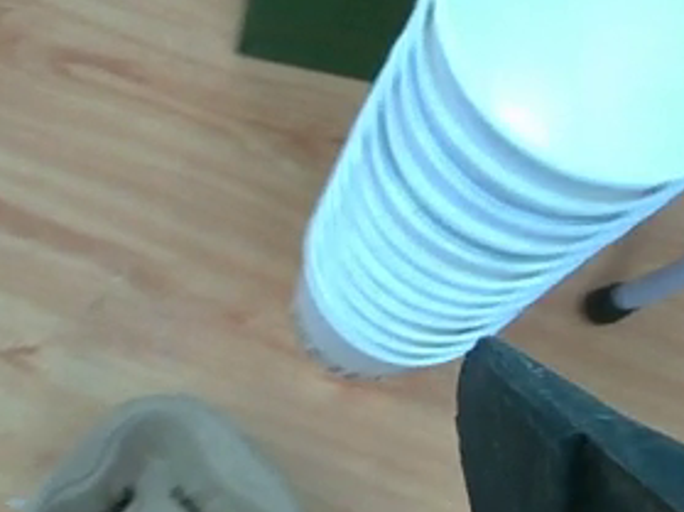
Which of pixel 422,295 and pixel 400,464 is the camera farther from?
Pixel 400,464.
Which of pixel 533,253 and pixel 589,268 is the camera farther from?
Pixel 589,268.
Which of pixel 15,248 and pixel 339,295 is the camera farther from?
Pixel 15,248.
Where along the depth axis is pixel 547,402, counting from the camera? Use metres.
Around 0.112 m.
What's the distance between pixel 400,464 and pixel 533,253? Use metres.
Around 0.241 m.
